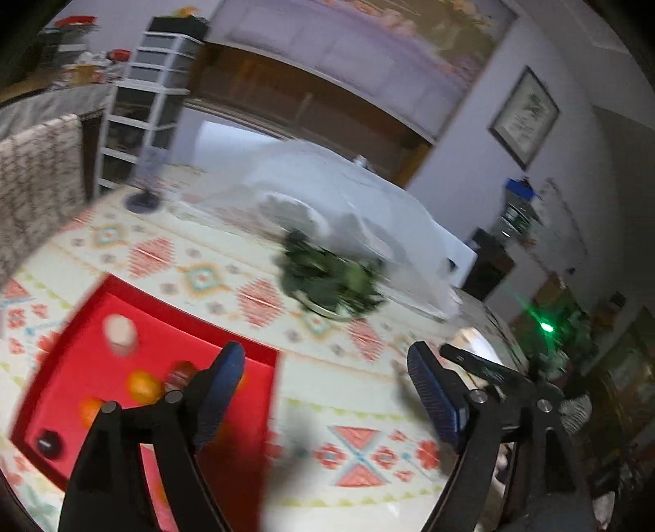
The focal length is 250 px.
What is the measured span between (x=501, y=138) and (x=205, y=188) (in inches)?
69.35

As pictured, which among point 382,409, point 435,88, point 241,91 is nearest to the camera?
point 382,409

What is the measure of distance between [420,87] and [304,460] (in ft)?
5.25

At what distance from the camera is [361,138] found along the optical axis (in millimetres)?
1337

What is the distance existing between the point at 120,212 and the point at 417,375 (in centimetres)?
48.4

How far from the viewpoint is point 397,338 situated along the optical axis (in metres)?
0.45

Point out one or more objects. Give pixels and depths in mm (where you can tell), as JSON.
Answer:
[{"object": "red tray", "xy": [254, 408], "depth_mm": 230}, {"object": "small black fruit", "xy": [48, 443]}, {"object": "dark red fruit", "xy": [182, 370], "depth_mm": 194}, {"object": "large clear plastic cover", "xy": [335, 196]}, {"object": "pale round fruit", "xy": [120, 332], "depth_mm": 177}, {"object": "shiny metal tray", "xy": [474, 343], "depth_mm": 476}]

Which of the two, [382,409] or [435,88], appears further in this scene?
[435,88]

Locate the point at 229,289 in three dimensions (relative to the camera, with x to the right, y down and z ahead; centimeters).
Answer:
(-13.8, 1.9, 34.1)

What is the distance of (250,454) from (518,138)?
80.81 inches

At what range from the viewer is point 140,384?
158 mm

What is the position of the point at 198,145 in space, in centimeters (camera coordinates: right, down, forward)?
(-46.0, -46.9, 73.0)

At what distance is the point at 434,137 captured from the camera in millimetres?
1231

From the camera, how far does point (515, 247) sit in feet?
5.59

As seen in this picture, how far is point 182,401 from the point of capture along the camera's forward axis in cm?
6.8

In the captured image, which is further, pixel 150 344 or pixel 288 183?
pixel 288 183

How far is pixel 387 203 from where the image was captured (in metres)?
0.58

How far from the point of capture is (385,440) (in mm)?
269
